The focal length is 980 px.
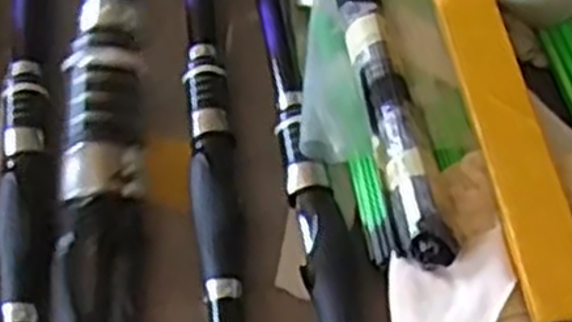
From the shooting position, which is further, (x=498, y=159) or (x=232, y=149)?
(x=232, y=149)

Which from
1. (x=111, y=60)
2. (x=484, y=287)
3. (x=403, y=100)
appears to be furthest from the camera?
(x=403, y=100)

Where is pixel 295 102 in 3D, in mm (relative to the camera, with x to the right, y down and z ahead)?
(6, -38, 635)

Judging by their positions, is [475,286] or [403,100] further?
[403,100]

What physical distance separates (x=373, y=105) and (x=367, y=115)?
0.036ft

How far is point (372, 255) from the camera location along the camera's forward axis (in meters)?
0.580

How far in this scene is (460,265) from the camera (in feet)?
1.788

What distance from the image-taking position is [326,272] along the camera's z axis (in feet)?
1.890

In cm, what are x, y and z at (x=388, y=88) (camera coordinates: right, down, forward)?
(6.2, -4.4, 59.2)

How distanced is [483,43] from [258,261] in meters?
0.192

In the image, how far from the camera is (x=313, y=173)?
2.006ft

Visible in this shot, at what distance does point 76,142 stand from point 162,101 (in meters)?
0.322

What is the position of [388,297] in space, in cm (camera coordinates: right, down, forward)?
(5.9, 7.9, 55.8)

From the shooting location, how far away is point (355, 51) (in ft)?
2.069

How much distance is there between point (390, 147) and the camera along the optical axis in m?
0.566

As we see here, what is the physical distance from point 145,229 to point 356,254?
0.433 feet

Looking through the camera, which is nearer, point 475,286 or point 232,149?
point 475,286

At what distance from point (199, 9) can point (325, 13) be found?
8.9 centimetres

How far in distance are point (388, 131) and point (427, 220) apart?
0.070 metres

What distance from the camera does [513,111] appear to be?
22.21 inches

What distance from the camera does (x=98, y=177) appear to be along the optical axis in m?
0.351

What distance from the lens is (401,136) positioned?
22.24 inches

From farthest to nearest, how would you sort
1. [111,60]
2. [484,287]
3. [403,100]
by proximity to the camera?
[403,100]
[484,287]
[111,60]
